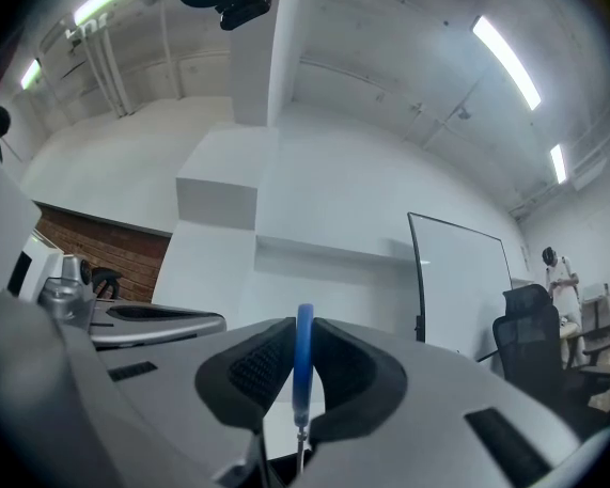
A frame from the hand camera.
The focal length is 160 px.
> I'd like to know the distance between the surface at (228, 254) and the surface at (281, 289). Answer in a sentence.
The Euclidean distance from the surface at (228, 254) to the surface at (281, 289) measures 32.9cm.
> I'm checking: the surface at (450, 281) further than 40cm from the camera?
Yes.
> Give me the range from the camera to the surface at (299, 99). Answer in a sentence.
From where the picture was taken, the surface at (299, 99) is about 136.2cm away.
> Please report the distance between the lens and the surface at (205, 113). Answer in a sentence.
From the look of it, the surface at (205, 113) is 112.4cm from the camera.
